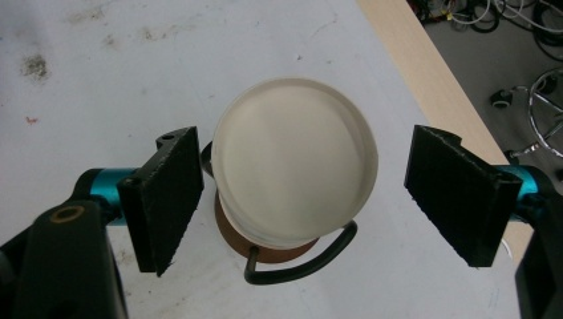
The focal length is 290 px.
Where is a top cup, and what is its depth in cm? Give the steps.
Position in the image: (296, 160)
Endpoints: (259, 84), (326, 235)
Size in pixels = √((326 - 259)² + (235 - 84)²) = 165 px
Physical size ≈ 5.8 cm
Distance from the camera = focal length × physical size / size in pixels = 290 × 5.8 / 165 = 10.2 cm
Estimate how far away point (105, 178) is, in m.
0.084
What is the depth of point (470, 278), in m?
0.280
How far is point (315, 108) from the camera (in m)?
0.105
